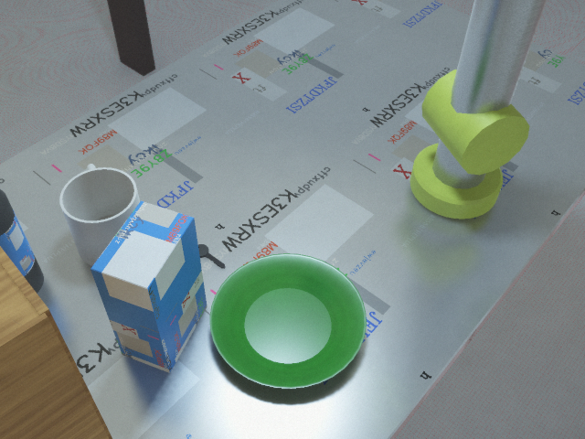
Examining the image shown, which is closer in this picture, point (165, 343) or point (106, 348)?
point (165, 343)

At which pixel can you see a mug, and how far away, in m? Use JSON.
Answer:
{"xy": [97, 204], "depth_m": 0.812}

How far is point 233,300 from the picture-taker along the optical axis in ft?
2.434

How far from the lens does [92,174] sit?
77.5 centimetres

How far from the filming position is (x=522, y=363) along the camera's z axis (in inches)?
58.05

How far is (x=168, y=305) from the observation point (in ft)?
2.073

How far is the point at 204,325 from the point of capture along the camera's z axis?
735 millimetres

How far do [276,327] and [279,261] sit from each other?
85mm

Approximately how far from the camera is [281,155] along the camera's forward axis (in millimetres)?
920

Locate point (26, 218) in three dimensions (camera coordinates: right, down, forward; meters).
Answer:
(-0.346, -0.002, 0.834)

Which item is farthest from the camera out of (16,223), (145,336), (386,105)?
(386,105)

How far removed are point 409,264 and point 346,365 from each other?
0.580 ft

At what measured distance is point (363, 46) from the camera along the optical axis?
1.101 meters

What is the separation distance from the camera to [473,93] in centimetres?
72.6

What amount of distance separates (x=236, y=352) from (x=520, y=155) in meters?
0.516

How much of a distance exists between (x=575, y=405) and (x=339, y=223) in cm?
89.8

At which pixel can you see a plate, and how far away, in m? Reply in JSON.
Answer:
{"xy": [288, 320], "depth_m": 0.737}

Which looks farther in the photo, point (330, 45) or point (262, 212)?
point (330, 45)

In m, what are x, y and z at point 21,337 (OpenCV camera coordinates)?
(-0.140, 0.061, 0.330)
